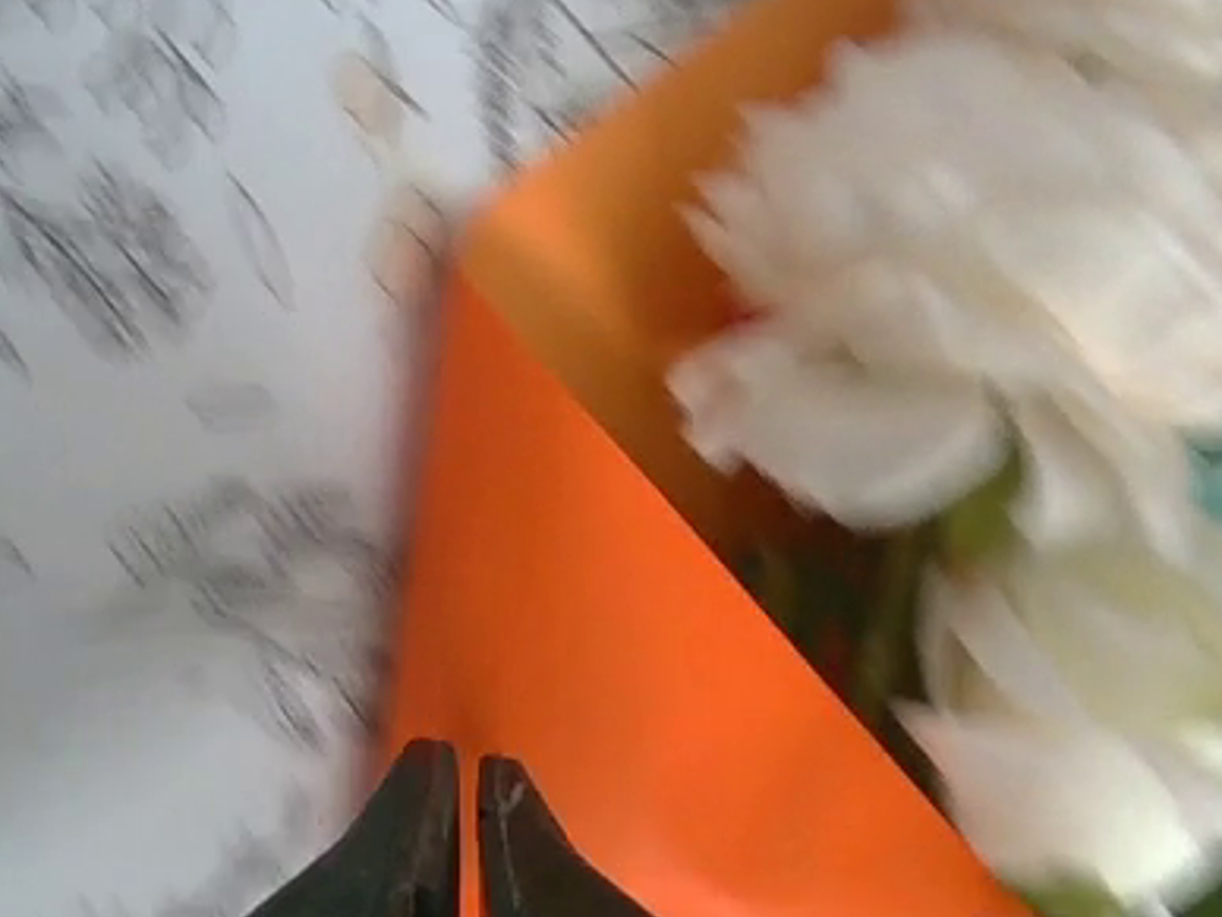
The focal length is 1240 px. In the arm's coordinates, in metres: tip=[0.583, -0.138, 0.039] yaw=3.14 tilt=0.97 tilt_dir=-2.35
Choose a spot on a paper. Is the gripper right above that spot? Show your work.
Paper: at (625, 647)
Where the gripper would land: (348, 731)
Error right in the image ≈ 0.025 m
Error up in the image ≈ 0.012 m
Image right, in the arm's axes = (cos(yaw), sin(yaw)) = (cos(3.14), sin(3.14)) = (-1.000, 0.002)
Image up, in the arm's axes = (-sin(yaw), cos(yaw)) = (-0.002, -1.000)
Move = error right * image right + error up * image up = 0.025 * (-1.000, 0.002) + 0.012 * (-0.002, -1.000) = (-0.025, -0.012) m
New position = tip + move = (0.583, -0.138) + (-0.025, -0.012) = (0.558, -0.150) m
Length of the move = sqrt((-0.025)^2 + (-0.012)^2) = 0.028 m
Lined up (within 0.02 m)? 0.028 >= 0.02, so no
